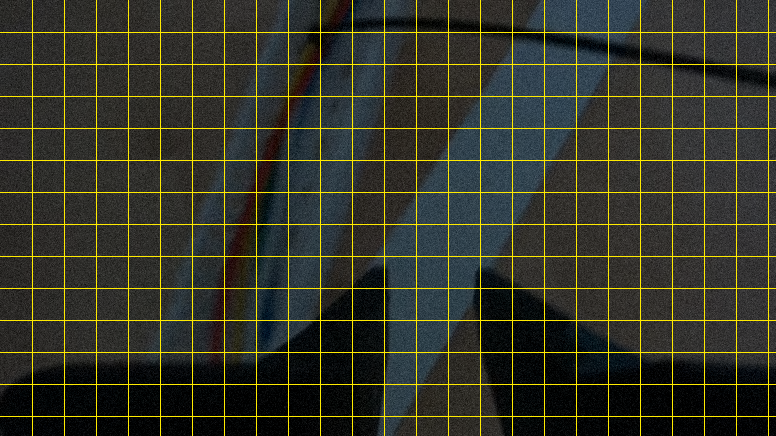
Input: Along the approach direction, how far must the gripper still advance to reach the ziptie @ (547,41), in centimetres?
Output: 15.7
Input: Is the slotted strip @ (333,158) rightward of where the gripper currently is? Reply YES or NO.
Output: NO
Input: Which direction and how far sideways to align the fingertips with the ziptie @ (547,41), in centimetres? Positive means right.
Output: 8.1
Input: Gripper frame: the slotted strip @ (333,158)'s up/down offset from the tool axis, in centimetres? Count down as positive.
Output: -1.0
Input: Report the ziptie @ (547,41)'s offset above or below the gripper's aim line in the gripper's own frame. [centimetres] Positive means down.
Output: -7.3
